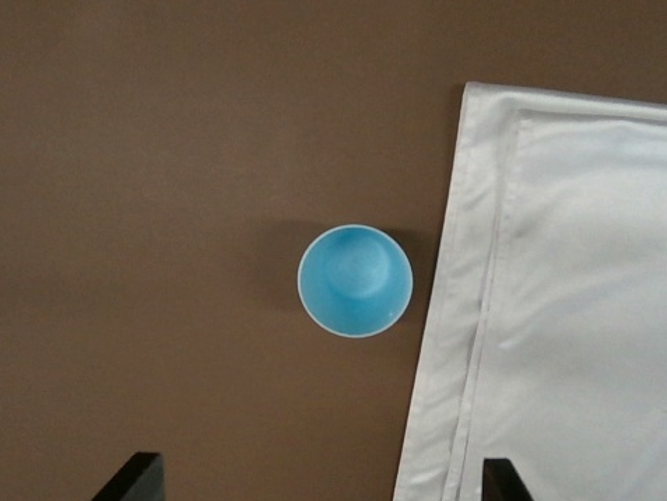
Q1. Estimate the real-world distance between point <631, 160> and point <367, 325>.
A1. Somewhere around 24.4 cm.

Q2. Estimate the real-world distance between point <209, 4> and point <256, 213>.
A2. Somewhere around 16.5 cm.

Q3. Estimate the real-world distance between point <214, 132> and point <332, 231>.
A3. Somewhere around 12.5 cm.

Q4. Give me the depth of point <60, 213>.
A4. Its depth is about 45.6 cm.

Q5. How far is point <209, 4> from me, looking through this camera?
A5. It's roughly 43.3 cm from the lens.

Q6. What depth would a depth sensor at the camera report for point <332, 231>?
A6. Roughly 42.1 cm from the viewpoint.

